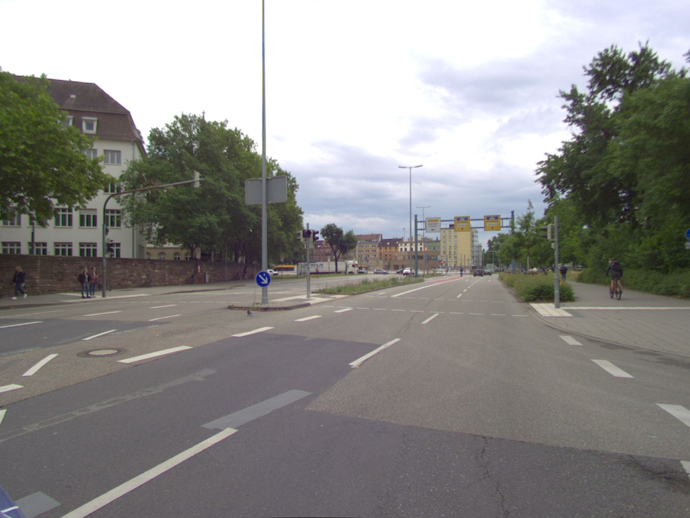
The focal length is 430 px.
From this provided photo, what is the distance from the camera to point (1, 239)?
40712 millimetres

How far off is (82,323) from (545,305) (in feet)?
51.7

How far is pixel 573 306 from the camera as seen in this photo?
16756 millimetres

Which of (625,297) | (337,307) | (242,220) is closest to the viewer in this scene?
(337,307)

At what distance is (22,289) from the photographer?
21.8 meters

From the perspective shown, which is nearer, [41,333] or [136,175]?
[41,333]

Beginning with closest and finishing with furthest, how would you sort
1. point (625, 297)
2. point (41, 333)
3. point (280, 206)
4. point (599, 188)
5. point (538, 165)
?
point (41, 333) → point (625, 297) → point (599, 188) → point (538, 165) → point (280, 206)

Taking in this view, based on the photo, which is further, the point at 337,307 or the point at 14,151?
the point at 14,151

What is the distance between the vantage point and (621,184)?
117 ft

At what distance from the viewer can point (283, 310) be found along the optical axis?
14.0 meters

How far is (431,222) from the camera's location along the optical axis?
51.8m

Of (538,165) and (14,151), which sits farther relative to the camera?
(538,165)

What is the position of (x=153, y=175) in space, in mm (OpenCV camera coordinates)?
(-17745, -7432, 38586)

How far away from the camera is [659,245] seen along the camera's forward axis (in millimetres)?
25573

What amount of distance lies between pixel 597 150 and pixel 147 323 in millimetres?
37551

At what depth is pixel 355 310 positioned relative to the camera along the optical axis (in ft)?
47.9

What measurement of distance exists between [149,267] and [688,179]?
3559cm

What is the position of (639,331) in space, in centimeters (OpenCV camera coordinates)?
(685, 165, 1055)

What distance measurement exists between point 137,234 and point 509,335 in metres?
45.5

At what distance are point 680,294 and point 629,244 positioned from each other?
996cm

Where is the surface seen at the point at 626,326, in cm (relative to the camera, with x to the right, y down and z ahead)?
(709, 166, 1143)

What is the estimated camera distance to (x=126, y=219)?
44.6 m

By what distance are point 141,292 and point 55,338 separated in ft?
67.0
